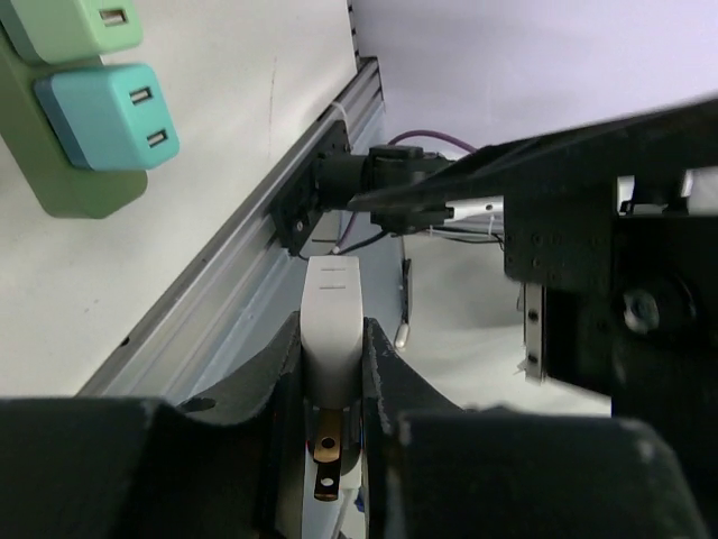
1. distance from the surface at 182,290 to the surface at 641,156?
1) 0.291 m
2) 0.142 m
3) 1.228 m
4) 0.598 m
1
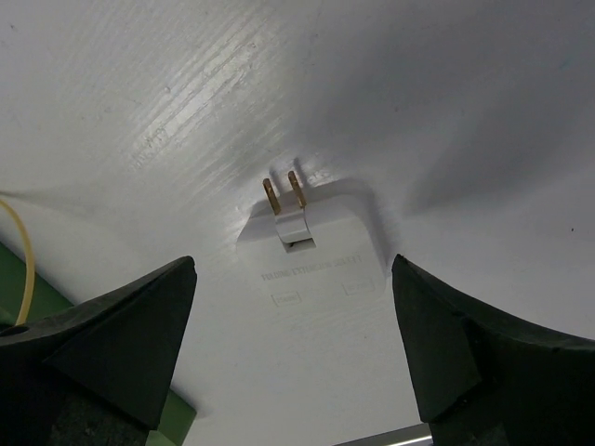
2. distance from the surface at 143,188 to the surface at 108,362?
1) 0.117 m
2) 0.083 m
1
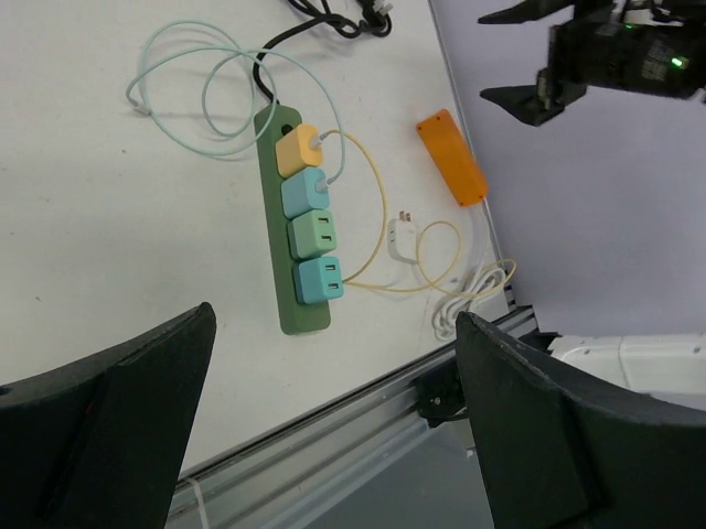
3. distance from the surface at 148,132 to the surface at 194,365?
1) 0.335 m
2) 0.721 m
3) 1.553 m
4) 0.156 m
1
